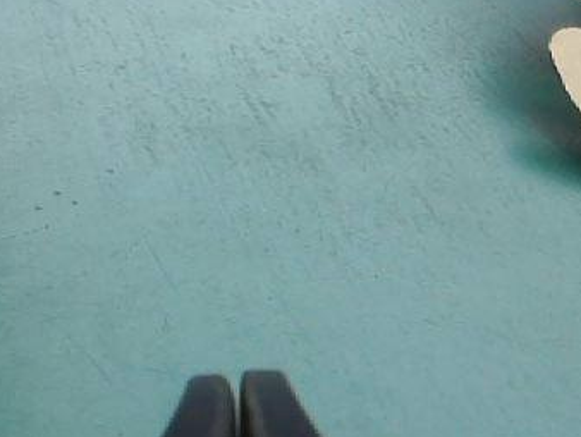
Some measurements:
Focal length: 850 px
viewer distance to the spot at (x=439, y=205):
43 cm
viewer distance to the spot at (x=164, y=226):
39 cm
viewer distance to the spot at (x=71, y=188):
40 cm
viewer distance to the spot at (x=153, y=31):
52 cm
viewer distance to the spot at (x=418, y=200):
43 cm
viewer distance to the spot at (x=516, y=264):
40 cm
